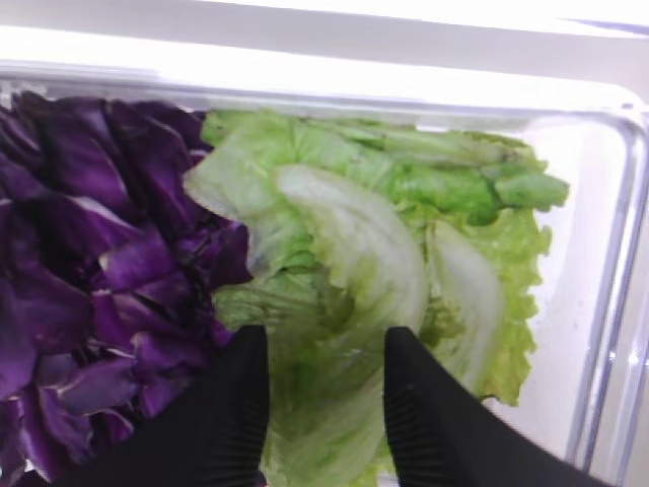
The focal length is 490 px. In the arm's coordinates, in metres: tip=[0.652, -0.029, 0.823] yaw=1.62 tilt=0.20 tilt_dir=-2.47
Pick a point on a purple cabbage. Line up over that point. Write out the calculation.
Purple cabbage: pixel (97, 274)
Going straight down, the gripper lands at: (330, 347)
Error right in the picture ≈ -0.068 m
Error up in the picture ≈ 0.013 m
Picture right, in the arm's axes = (cos(yaw), sin(yaw)) = (cos(1.62), sin(1.62)) = (-0.049, 0.999)
Picture up, in the arm's axes = (-sin(yaw), cos(yaw)) = (-0.999, -0.049)
Move = error right * picture right + error up * picture up = -0.068 * (-0.049, 0.999) + 0.013 * (-0.999, -0.049) = (-0.010, -0.069) m
Goal = tip + move = (0.652, -0.029) + (-0.010, -0.069) = (0.642, -0.098) m
Length of the move = sqrt((-0.010)^2 + (-0.069)^2) = 0.070 m
Lined up already (within 0.02 m)? 0.070 >= 0.02, so no
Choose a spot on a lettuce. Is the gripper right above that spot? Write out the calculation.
Lettuce: pixel (374, 274)
Going straight down, the gripper lands at: (330, 347)
Error right in the picture ≈ 0.011 m
Error up in the picture ≈ 0.020 m
Picture right, in the arm's axes = (cos(yaw), sin(yaw)) = (cos(1.62), sin(1.62)) = (-0.049, 0.999)
Picture up, in the arm's axes = (-sin(yaw), cos(yaw)) = (-0.999, -0.049)
Move = error right * picture right + error up * picture up = 0.011 * (-0.049, 0.999) + 0.020 * (-0.999, -0.049) = (-0.021, 0.010) m
Goal = tip + move = (0.652, -0.029) + (-0.021, 0.010) = (0.631, -0.019) m
Length of the move = sqrt((-0.021)^2 + 0.010^2) = 0.023 m
Lined up (within 0.02 m)? 0.023 >= 0.02, so no
